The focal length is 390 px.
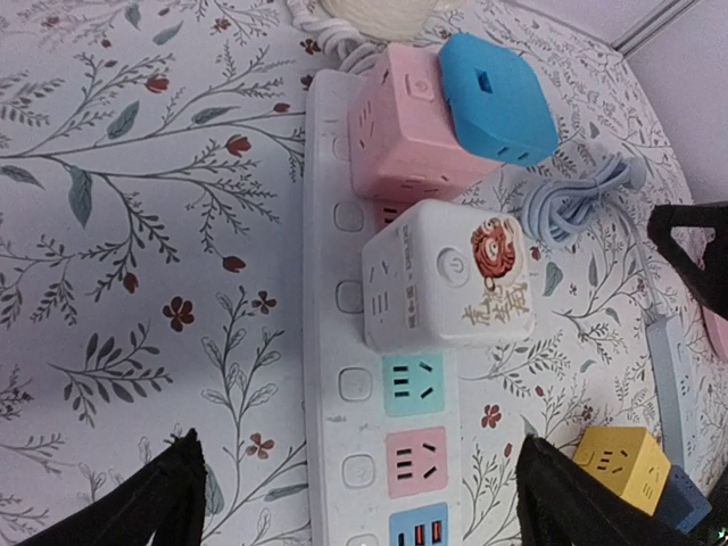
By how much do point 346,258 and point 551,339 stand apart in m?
0.178

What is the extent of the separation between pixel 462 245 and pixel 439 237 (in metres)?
0.010

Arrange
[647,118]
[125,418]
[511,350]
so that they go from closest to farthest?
[125,418] → [511,350] → [647,118]

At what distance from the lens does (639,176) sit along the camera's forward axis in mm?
330

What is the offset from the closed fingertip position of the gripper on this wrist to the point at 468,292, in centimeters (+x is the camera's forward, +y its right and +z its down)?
(4.5, 3.9, -4.3)

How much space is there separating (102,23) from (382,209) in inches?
9.97

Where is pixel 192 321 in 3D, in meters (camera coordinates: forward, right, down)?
(0.184, -0.086, 0.027)

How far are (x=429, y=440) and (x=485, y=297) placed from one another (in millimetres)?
86

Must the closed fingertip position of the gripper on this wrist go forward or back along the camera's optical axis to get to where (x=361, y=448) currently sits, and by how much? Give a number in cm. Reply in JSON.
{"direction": "forward", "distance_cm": 7.3}

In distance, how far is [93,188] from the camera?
0.181 meters

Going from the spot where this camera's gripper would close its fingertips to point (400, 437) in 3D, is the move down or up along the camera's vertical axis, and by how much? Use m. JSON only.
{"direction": "down", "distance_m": 0.030}

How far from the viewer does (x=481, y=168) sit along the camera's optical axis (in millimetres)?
174

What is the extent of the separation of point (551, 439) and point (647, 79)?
27.38 inches

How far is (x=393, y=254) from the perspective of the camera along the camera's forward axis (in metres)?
0.156

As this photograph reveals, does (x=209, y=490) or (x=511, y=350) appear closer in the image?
(x=209, y=490)

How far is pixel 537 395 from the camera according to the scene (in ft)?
0.810

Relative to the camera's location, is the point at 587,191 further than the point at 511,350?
Yes

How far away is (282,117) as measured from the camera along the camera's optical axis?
0.768 feet

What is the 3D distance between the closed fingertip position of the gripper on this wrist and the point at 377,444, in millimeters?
83

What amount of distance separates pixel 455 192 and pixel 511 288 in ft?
0.236

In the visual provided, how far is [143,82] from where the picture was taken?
0.206m

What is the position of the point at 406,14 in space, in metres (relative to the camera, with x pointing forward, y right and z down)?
(0.259, 0.036, -0.199)

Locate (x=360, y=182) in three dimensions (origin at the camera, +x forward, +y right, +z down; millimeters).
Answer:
(194, 0, -43)

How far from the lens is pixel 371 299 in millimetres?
174

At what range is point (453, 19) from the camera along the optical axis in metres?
0.336

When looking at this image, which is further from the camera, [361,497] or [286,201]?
[286,201]

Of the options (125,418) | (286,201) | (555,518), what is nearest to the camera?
(555,518)
